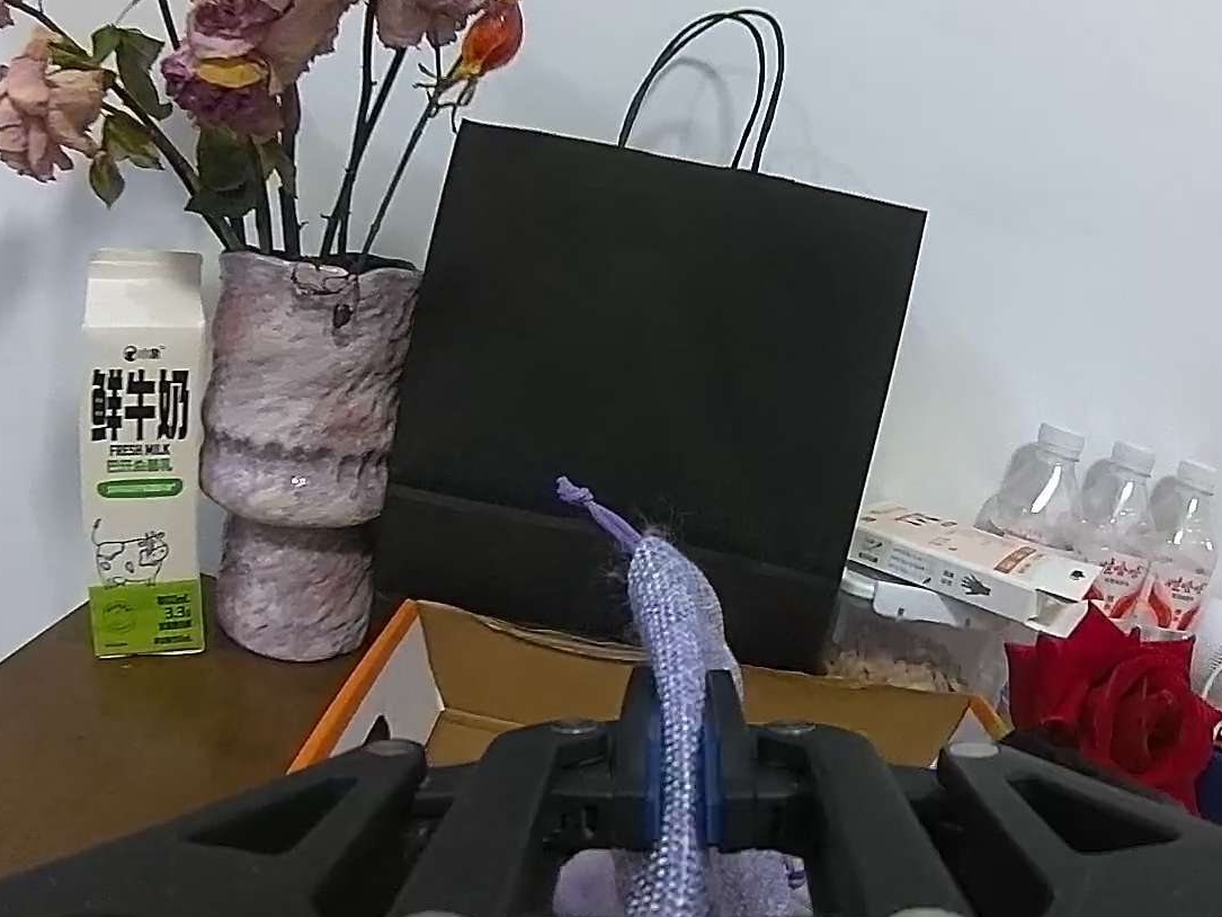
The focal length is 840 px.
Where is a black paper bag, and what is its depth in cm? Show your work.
Position in the image: (684, 338)
Edges: (594, 635), (692, 162)
Size in pixels = √((692 - 594)² + (635 - 162)²) = 483 px
Actual size ≈ 25.9 cm
Depth = focal length · actual size / size in pixels = 840 · 25.9 / 483 = 45.0 cm
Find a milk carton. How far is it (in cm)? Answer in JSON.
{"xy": [145, 312], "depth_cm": 38.4}
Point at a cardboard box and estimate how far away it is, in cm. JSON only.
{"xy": [452, 678], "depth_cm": 44.9}
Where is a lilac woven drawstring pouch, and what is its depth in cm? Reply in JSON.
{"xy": [677, 882], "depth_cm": 10.0}
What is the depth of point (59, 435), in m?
0.55
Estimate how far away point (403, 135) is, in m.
0.50
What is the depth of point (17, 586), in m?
0.58
